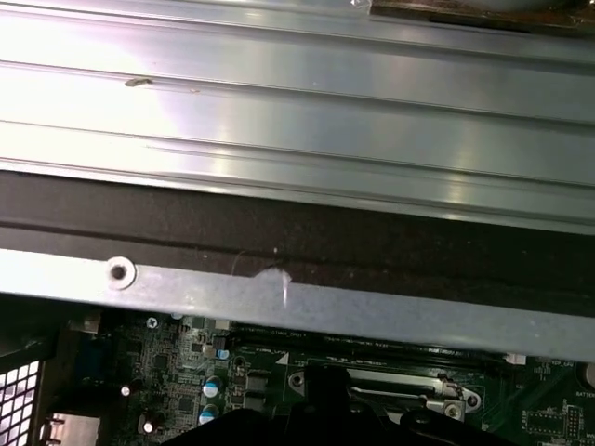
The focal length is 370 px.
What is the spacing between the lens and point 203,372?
0.648 ft

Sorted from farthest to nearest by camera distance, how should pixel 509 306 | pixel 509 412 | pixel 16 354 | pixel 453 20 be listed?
pixel 453 20, pixel 509 412, pixel 16 354, pixel 509 306

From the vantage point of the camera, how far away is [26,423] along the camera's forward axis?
0.520ft

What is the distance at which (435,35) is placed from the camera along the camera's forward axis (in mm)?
235

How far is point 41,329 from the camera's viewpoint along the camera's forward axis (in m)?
0.134

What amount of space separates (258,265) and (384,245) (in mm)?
19

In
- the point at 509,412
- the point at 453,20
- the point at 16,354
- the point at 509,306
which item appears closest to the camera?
the point at 509,306

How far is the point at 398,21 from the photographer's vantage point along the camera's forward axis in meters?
0.236

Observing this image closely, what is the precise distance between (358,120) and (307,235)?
0.639ft

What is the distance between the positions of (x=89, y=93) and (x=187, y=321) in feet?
0.531

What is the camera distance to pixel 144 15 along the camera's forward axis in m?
0.236

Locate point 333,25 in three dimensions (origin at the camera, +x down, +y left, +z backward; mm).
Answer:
(-131, -23, -236)

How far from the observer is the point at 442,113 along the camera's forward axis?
232 millimetres

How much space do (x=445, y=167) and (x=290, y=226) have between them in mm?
200

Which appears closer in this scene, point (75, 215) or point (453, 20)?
point (75, 215)

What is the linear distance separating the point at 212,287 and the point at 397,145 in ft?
0.661

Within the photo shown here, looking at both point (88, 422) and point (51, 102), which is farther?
point (51, 102)

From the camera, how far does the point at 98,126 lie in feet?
0.773

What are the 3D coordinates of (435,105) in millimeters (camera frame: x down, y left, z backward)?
(-77, -87, -231)

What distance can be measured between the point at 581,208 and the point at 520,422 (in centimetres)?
13.2

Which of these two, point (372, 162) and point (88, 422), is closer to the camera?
point (88, 422)

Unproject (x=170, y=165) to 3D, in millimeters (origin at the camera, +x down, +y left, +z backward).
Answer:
(-40, 81, -235)

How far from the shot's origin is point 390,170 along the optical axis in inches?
9.10
